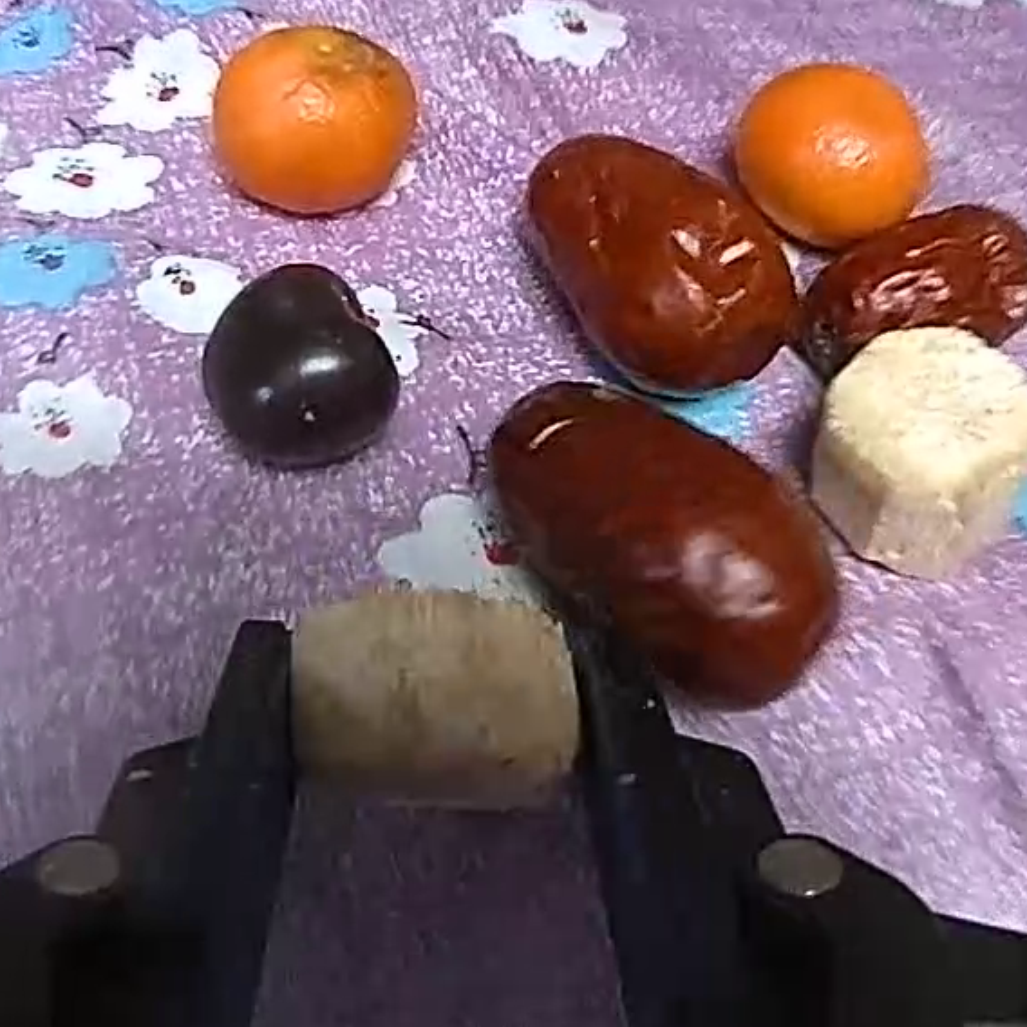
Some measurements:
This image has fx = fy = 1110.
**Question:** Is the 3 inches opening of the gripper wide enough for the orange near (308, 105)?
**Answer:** yes

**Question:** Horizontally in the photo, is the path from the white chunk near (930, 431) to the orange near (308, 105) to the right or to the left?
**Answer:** left

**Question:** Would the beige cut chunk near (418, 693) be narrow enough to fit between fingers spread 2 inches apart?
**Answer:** yes

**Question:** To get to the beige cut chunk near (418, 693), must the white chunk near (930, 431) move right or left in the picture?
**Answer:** left

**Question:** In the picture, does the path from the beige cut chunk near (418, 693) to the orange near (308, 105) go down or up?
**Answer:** up

